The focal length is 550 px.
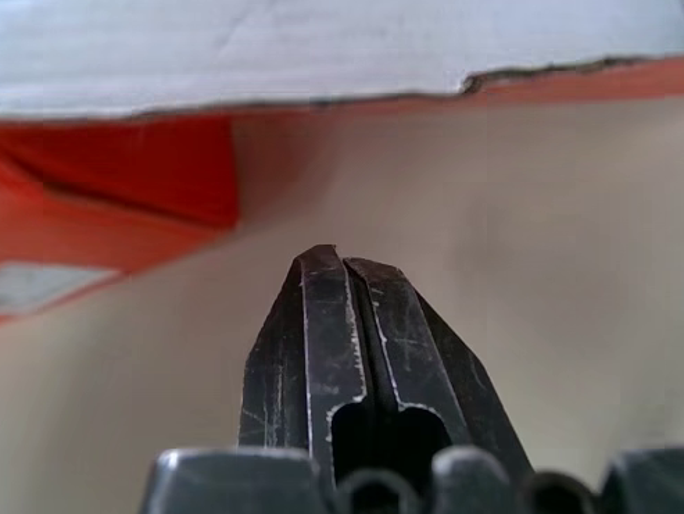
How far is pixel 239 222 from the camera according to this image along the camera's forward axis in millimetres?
124

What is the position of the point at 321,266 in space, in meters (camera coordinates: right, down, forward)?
(-0.003, 0.001, 0.081)

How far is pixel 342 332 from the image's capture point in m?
0.068

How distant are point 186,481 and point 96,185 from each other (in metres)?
0.058

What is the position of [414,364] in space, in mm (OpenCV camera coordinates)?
(9, 13, 67)

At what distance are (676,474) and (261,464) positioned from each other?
0.040m

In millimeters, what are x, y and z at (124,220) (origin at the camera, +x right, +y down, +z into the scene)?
(-43, -7, 105)

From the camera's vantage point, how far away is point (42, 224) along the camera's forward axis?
0.098 meters

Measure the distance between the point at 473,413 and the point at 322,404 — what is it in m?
0.017

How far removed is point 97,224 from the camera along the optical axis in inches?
4.11

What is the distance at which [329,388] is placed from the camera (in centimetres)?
6.1

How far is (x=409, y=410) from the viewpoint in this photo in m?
0.062

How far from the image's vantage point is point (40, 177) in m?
0.080

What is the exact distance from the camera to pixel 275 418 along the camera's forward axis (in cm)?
6.1

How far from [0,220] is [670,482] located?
10.2 cm

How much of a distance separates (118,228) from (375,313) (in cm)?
6.3

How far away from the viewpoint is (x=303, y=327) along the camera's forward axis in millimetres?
69
